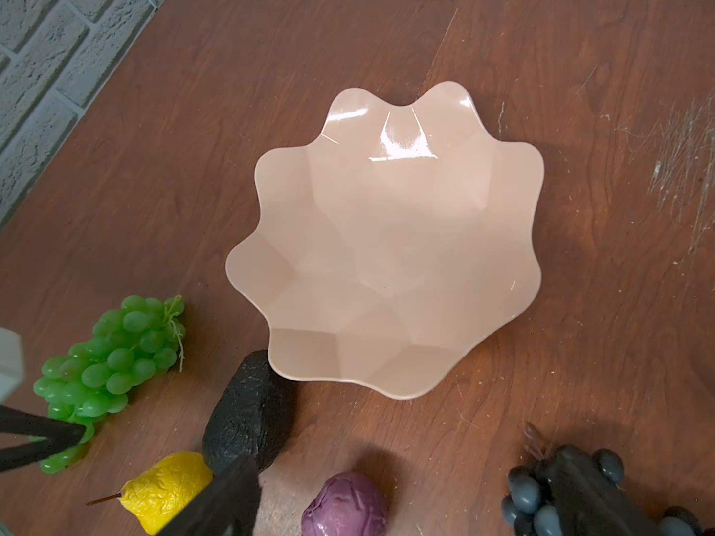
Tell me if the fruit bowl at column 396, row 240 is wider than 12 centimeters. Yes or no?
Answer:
yes
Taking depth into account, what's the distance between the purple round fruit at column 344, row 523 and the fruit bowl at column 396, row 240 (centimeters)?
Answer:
21 centimeters
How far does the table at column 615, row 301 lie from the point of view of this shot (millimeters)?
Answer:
261 millimeters
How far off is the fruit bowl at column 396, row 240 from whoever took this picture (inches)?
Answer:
12 inches
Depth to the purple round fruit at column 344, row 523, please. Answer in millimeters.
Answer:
209 millimeters
